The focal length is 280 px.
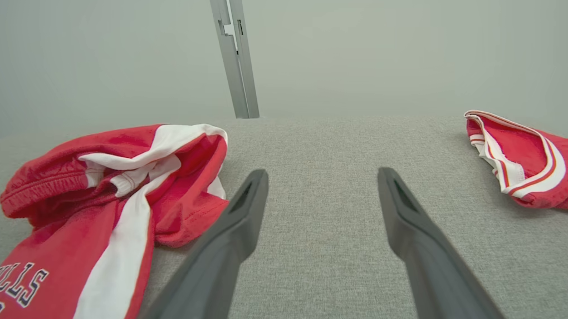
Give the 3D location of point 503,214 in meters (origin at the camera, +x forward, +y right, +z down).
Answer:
(0.233, 0.203, 0.052)

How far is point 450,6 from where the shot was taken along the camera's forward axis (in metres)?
0.59

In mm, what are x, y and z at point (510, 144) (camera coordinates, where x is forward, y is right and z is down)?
(290, 263, -17)

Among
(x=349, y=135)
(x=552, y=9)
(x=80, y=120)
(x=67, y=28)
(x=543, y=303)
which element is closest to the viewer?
(x=543, y=303)

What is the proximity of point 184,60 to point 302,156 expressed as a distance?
57.6cm

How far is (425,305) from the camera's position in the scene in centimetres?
6.2

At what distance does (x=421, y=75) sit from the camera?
686 millimetres

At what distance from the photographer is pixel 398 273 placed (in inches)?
7.91

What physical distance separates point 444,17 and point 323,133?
1.600 ft

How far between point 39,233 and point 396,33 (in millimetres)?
732

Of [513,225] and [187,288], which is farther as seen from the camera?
[513,225]

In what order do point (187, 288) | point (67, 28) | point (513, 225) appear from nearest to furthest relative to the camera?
point (187, 288), point (513, 225), point (67, 28)

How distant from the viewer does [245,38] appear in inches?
27.87

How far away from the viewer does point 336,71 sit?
0.72m

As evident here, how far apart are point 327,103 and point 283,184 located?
51.5 centimetres

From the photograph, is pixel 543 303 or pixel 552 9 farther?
pixel 552 9

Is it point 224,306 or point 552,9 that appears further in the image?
point 552,9

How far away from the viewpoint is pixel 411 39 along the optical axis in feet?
2.12

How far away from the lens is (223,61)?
0.75m

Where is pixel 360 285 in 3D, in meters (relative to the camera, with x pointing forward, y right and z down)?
(0.197, 0.056, 0.093)

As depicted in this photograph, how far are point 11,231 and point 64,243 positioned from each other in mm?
129

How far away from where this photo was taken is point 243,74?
75.9cm

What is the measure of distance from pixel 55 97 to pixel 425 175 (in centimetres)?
107.1
